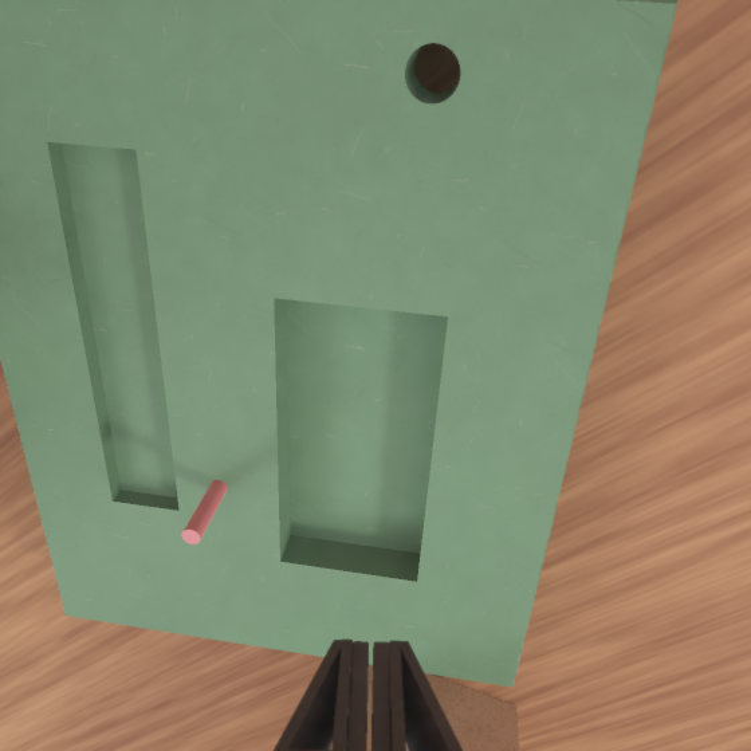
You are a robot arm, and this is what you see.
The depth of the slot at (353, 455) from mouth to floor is 11 millimeters.
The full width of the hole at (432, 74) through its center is 10 millimeters.
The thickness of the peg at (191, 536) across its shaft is 5 millimeters.
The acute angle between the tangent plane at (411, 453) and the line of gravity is 90 deg.
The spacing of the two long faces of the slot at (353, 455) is 38 millimeters.
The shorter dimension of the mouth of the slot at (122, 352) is 19 millimeters.
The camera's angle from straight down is 30 deg.
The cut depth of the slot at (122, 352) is 5 millimeters.
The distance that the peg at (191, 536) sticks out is 19 millimeters.
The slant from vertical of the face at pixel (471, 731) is 0 deg.
